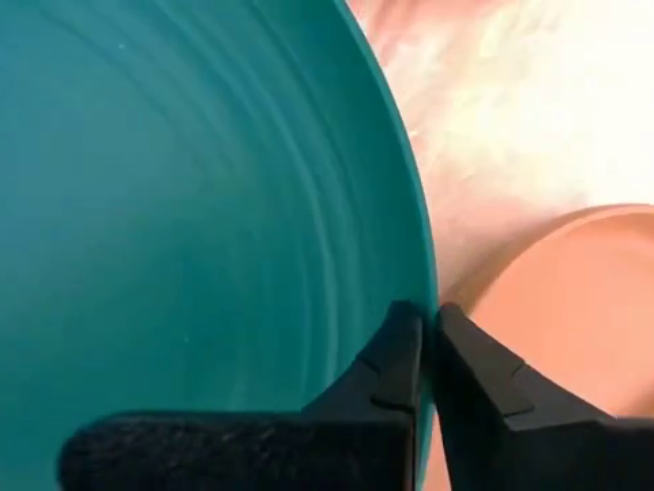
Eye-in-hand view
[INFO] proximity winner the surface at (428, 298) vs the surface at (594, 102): The surface at (428, 298).
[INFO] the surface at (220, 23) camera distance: 4 inches.
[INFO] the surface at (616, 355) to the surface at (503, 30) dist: 5 inches.
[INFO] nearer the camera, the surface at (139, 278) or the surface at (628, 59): The surface at (139, 278).
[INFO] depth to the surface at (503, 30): 6 inches.
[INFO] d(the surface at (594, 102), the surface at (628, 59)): 1 inch.
